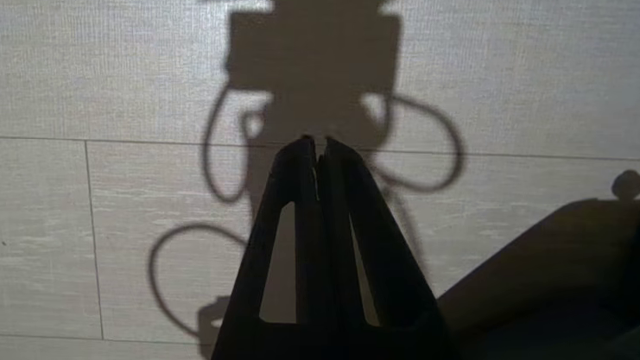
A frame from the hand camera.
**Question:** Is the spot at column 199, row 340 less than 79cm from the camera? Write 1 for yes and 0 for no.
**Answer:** 1

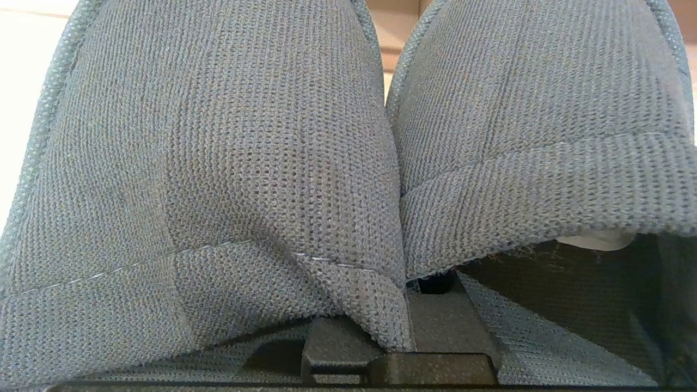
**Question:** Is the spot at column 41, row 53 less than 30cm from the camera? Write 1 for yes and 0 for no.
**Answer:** 0

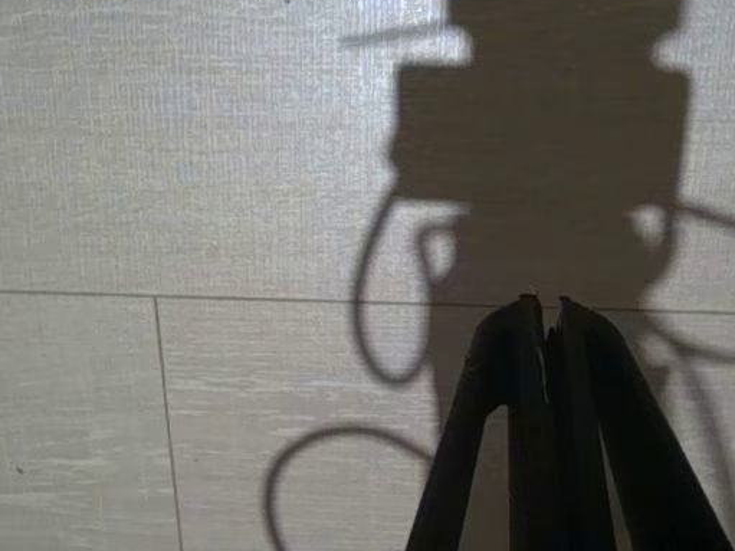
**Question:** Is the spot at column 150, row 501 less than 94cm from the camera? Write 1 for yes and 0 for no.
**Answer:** 1

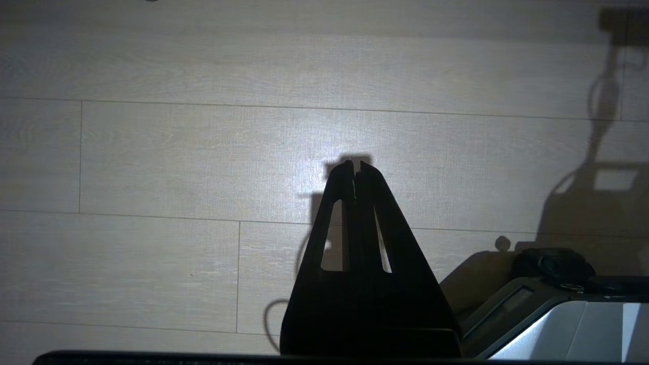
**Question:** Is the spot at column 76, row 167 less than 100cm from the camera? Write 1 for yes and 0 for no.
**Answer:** 1

